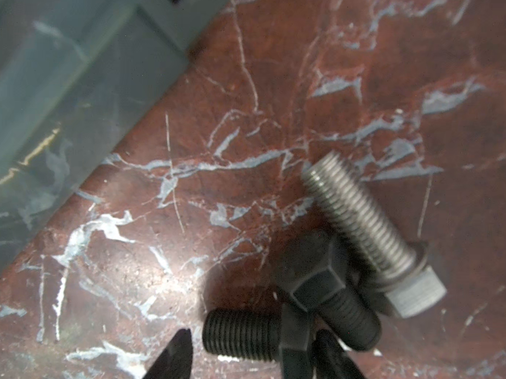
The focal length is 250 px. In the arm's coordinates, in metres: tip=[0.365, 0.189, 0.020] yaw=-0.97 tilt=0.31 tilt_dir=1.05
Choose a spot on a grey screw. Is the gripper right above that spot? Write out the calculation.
Grey screw: at (240, 334)
Spot straight below the gripper: (247, 341)
Error right in the image ≈ -0.002 m
Error up in the image ≈ 0.005 m
Image right, in the arm's axes = (cos(yaw), sin(yaw)) = (cos(-0.97), sin(-0.97)) = (0.565, -0.825)
Image up, in the arm's axes = (-sin(yaw), cos(yaw)) = (0.825, 0.565)
Move = error right × image right + error up × image up = -0.002 × (0.565, -0.825) + 0.005 × (0.825, 0.565) = (0.003, 0.004) m
Goal = tip + move = (0.365, 0.189) + (0.003, 0.004) = (0.368, 0.193) m
Distance to move = √(0.003² + 0.004²) = 0.005 m
Lined up (within 0.02 m)? 0.005 < 0.02, so yes
